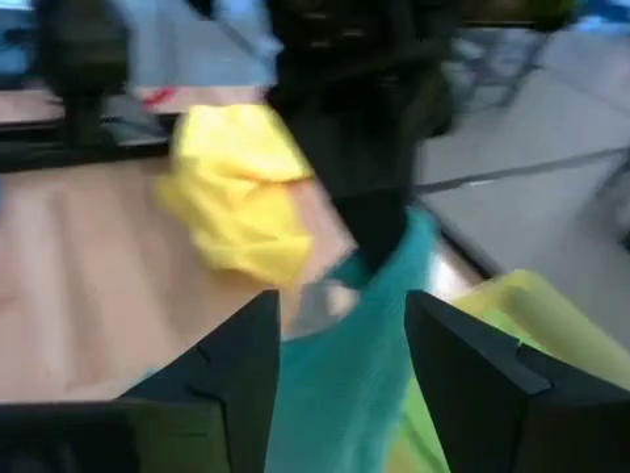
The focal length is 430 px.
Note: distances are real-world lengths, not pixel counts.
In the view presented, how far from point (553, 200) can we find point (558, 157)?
624 mm

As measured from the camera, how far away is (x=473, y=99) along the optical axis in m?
3.34

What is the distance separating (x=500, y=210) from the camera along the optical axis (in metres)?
2.28

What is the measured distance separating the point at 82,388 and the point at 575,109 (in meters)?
4.33

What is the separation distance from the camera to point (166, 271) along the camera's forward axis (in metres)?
0.41

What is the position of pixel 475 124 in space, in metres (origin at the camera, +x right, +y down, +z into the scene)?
(1.141, -0.797, 3.029)

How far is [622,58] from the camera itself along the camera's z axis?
16.192ft

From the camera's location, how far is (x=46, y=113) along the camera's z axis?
0.55m

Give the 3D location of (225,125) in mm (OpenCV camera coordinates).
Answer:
(-123, -152, 584)

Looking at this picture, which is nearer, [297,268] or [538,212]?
[297,268]

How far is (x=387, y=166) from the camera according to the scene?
0.470 ft

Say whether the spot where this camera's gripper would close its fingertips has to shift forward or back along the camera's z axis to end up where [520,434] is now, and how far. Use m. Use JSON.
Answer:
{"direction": "back", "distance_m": 0.048}

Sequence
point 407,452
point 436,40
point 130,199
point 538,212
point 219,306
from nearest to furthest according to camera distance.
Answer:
point 436,40 < point 407,452 < point 219,306 < point 130,199 < point 538,212

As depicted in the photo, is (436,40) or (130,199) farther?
(130,199)

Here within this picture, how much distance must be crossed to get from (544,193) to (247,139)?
2443 mm

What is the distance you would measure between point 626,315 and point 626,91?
11.564 ft

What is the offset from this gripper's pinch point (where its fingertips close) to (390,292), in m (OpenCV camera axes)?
(0.016, 0.001, 0.039)

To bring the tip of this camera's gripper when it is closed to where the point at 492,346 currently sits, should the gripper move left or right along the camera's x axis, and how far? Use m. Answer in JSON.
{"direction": "right", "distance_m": 0.021}

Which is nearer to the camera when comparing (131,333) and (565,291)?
(131,333)

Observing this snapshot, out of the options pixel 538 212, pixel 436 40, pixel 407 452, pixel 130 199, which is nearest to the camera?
pixel 436 40

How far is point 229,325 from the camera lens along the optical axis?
0.08 m

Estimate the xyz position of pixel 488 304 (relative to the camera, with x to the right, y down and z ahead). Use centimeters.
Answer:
(18.1, 7.0, 44.5)

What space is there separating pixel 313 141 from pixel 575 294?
6.955 feet

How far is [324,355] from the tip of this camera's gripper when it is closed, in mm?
54

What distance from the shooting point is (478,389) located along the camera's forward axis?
7.2 centimetres

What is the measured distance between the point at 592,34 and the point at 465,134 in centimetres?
349.3

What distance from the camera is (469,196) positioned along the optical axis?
2.32 m
